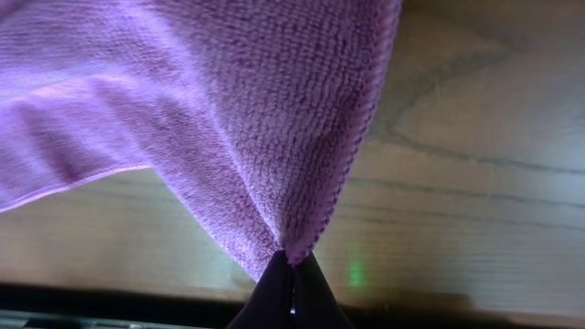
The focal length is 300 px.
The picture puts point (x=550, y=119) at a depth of 13 centimeters.
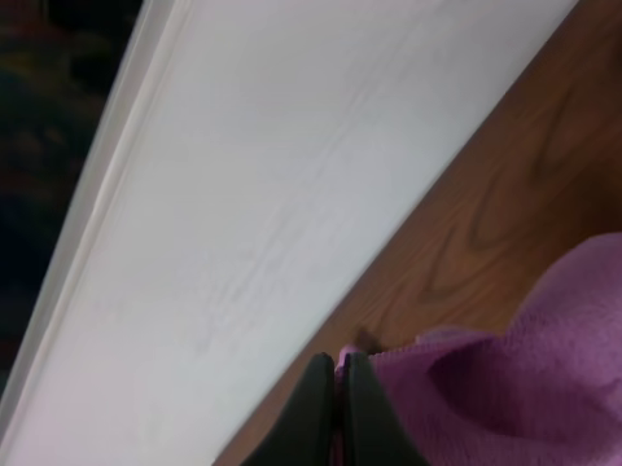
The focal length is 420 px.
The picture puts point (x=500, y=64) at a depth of 49 centimeters.
